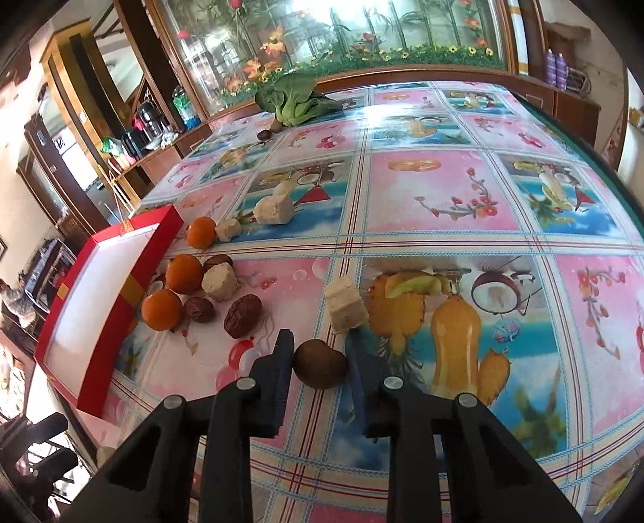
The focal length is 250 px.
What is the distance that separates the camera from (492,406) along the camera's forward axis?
0.270ft

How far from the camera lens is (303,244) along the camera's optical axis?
0.188 meters

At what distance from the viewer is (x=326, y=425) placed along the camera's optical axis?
103mm

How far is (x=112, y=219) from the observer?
9.396ft

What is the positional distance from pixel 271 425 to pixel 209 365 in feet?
0.318

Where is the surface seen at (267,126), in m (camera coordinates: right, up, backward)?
(-0.113, 0.318, -0.465)

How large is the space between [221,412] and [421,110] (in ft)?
1.480

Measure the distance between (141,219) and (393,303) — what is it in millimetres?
346

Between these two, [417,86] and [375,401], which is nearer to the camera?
[375,401]

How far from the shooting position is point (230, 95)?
3.655 feet

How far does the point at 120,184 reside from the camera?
4.908ft

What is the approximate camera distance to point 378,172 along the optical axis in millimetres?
224

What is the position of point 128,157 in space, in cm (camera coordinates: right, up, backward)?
(-139.1, 83.3, -126.2)

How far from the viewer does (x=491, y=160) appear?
7.69 inches

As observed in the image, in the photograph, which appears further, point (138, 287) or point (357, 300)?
point (138, 287)

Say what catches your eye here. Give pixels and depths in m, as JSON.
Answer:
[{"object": "tablecloth", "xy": [443, 201], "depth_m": 0.176}, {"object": "brown kiwi", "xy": [320, 364], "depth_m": 0.106}, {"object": "leafy green vegetable", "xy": [296, 101], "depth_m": 0.367}, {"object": "pale cube-shaped block", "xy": [344, 308], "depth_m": 0.116}]

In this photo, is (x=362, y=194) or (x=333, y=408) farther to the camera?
(x=362, y=194)

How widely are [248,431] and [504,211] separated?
0.213m
